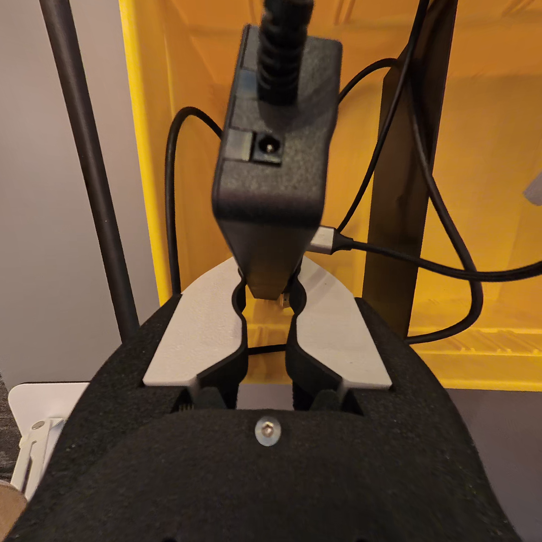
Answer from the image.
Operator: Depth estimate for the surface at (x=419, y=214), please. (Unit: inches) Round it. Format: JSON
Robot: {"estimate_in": 5}
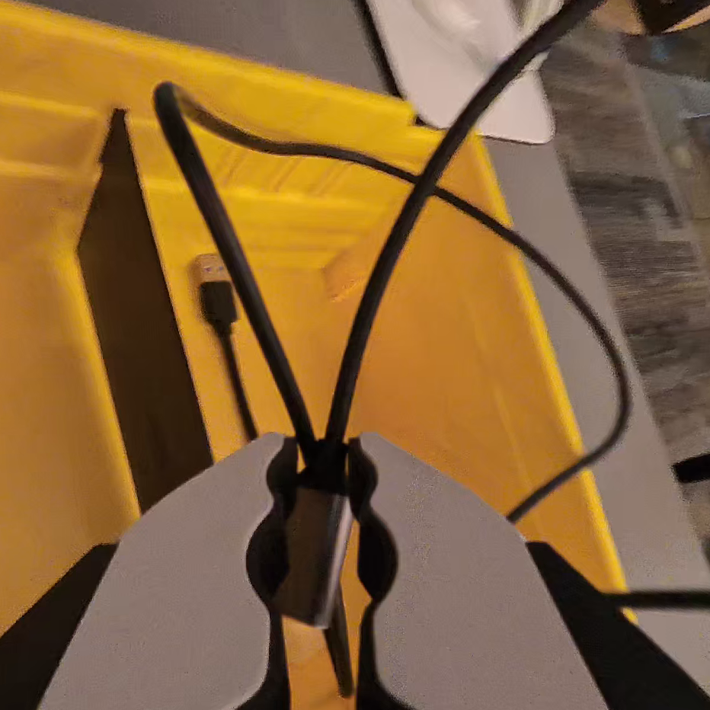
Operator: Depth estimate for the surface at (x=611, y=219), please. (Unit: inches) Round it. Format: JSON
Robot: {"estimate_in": 89}
